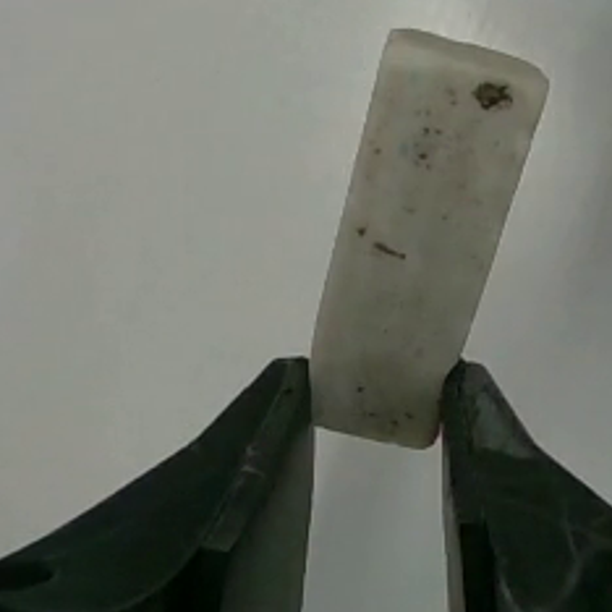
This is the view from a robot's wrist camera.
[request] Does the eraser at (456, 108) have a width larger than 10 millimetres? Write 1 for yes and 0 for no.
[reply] 1
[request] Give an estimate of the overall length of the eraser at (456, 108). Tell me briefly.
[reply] Based on the photo, the length of the eraser at (456, 108) is estimated at 55 millimetres.
